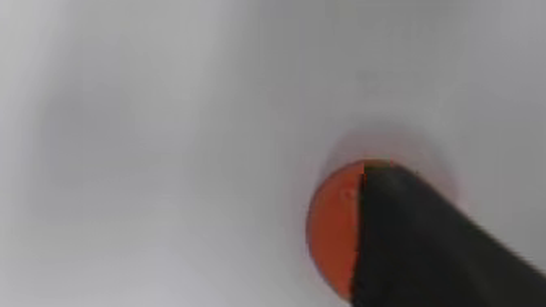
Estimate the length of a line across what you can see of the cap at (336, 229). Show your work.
Real span ≈ 2.5 cm
Opposite edges: (322, 275), (359, 161)
Span in pixels = √((359 − 322)² + (275 − 161)²) = 120 px
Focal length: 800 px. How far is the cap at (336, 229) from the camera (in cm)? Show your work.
Distance from the camera = focal length × real span ÷ span in pixels = 800 × 2.5 ÷ 120 = 16.7 cm
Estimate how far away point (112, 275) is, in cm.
17.5
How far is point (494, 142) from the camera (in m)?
0.17
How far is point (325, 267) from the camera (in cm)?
16.6
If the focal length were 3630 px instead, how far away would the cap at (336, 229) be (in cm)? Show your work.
Distance from the camera = focal length × real span ÷ span in pixels = 3630 × 2.5 ÷ 120 = 75.6 cm
